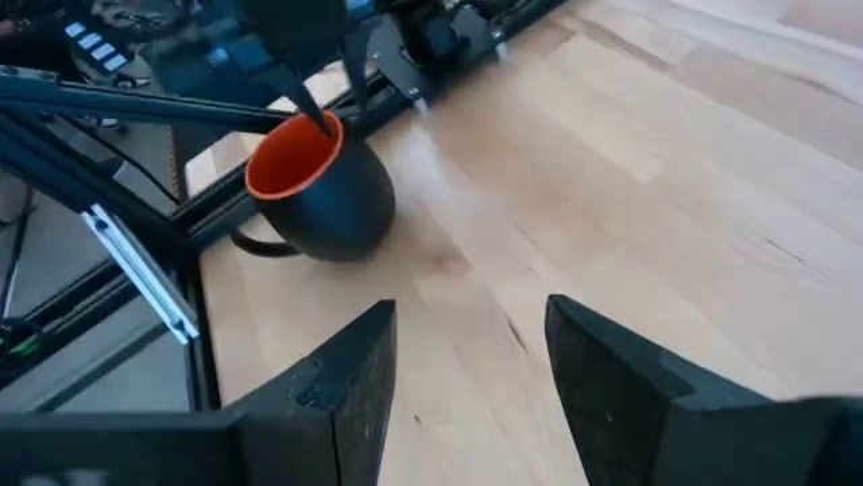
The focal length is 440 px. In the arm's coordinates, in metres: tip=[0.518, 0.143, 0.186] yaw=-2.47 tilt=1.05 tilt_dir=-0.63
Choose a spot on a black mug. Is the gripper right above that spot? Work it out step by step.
Black mug: pixel (318, 184)
Spot straight below the gripper: (588, 454)
Offset right in the picture ~ -0.134 m
Offset up in the picture ~ 0.164 m
Picture right, in the arm's axes = (cos(yaw), sin(yaw)) = (cos(-2.47), sin(-2.47)) = (-0.783, -0.622)
Picture up, in the arm's axes = (-sin(yaw), cos(yaw)) = (0.622, -0.783)
Move = offset right * picture right + offset up * picture up = -0.134 * (-0.783, -0.622) + 0.164 * (0.622, -0.783) = (0.207, -0.045) m
Target = tip + move = (0.518, 0.143) + (0.207, -0.045) = (0.725, 0.098) m
Length of the move = sqrt(0.207**2 + (-0.045)**2) = 0.212 m
Lined up (within 0.02 m)? 0.212 >= 0.02, so no
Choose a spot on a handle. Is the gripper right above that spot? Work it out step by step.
Handle: pixel (262, 249)
Spot straight below the gripper: (588, 454)
Offset right in the picture ~ -0.235 m
Offset up in the picture ~ 0.172 m
Picture right, in the arm's axes = (cos(yaw), sin(yaw)) = (cos(-2.47), sin(-2.47)) = (-0.783, -0.622)
Picture up, in the arm's axes = (-sin(yaw), cos(yaw)) = (0.622, -0.783)
Move = offset right * picture right + offset up * picture up = -0.235 * (-0.783, -0.622) + 0.172 * (0.622, -0.783) = (0.291, 0.011) m
Target = tip + move = (0.518, 0.143) + (0.291, 0.011) = (0.809, 0.154) m
Length of the move = sqrt(0.291**2 + 0.011**2) = 0.291 m
Lined up (within 0.02 m)? 0.291 >= 0.02, so no
